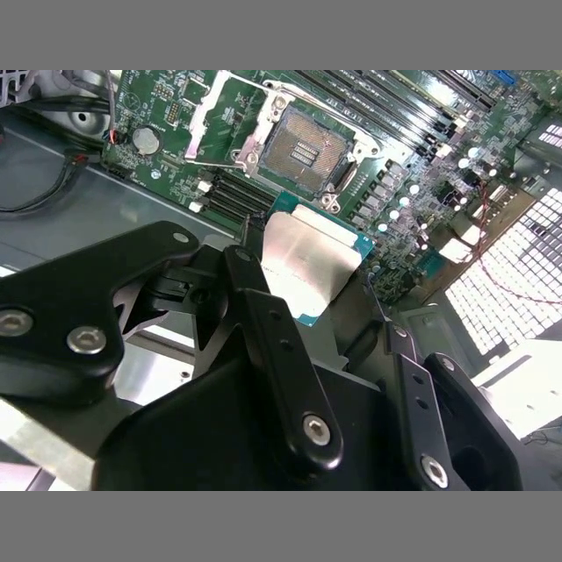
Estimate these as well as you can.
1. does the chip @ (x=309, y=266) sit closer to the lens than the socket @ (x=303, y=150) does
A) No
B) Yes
B
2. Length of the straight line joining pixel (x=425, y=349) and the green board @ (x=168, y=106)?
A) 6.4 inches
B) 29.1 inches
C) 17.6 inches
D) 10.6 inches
D
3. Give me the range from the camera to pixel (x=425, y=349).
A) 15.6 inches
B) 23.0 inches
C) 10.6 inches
C
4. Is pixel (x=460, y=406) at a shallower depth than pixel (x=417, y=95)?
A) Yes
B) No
A
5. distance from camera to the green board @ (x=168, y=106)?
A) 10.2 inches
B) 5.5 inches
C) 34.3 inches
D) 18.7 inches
A
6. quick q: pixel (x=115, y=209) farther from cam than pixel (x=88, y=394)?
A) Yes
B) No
A
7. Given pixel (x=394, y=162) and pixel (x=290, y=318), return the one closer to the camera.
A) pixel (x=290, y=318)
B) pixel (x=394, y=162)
A
